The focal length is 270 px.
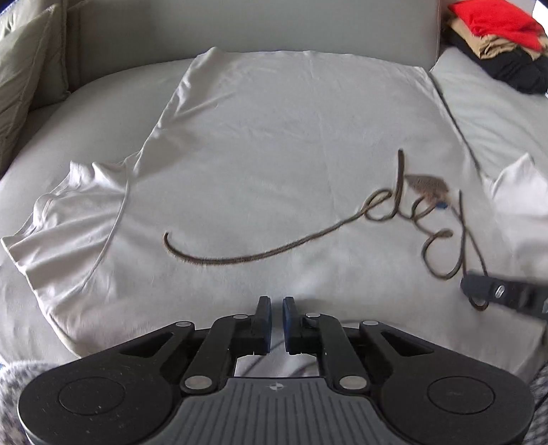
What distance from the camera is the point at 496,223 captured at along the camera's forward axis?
0.202 m

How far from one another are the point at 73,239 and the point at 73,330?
0.098m

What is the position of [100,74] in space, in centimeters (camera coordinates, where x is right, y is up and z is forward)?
(-43.8, 39.1, 49.0)

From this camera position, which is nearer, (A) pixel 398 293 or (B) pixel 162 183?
(A) pixel 398 293

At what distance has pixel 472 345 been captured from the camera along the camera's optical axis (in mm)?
137

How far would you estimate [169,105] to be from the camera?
32.3 cm

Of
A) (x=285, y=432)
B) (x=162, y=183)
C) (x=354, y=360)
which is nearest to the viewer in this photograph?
(x=285, y=432)

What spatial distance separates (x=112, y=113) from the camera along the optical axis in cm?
33.7

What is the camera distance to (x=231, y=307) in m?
0.159

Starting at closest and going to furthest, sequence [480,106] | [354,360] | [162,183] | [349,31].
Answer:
[354,360] < [162,183] < [480,106] < [349,31]

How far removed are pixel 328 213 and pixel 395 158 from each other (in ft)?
0.363

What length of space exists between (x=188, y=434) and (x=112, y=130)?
0.380 metres

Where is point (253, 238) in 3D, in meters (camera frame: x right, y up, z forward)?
(-0.015, -0.012, 0.192)

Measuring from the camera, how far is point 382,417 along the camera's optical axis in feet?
0.141

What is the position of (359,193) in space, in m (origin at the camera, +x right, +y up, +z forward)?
(0.073, 0.026, 0.218)

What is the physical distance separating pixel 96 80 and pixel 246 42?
1.201 feet

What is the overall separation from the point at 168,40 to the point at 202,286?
549mm

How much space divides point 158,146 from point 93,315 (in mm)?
193

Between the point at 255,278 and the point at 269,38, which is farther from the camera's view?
the point at 269,38

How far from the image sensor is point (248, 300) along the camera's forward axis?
161 millimetres

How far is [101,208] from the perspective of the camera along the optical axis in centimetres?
22.0

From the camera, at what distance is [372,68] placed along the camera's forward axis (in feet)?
1.243
